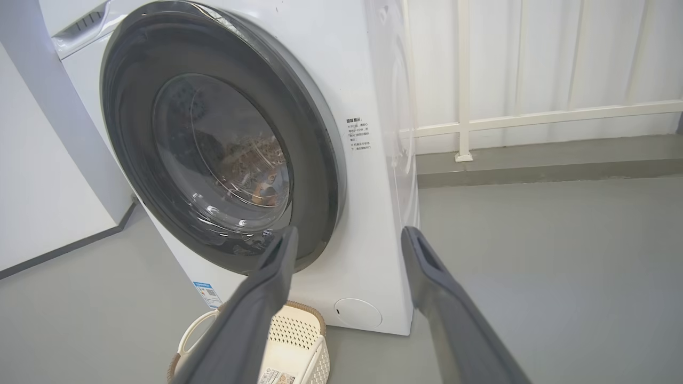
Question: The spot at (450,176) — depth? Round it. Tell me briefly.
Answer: In camera coordinates, the spot at (450,176) has a depth of 110 centimetres.

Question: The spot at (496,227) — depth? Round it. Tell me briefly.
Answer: In camera coordinates, the spot at (496,227) has a depth of 83 centimetres.

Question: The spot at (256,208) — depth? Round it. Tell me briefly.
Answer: In camera coordinates, the spot at (256,208) has a depth of 59 centimetres.

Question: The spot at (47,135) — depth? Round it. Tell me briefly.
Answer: In camera coordinates, the spot at (47,135) has a depth of 124 centimetres.

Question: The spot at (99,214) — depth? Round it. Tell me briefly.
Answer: In camera coordinates, the spot at (99,214) has a depth of 144 centimetres.

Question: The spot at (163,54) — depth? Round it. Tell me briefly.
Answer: In camera coordinates, the spot at (163,54) has a depth of 37 centimetres.

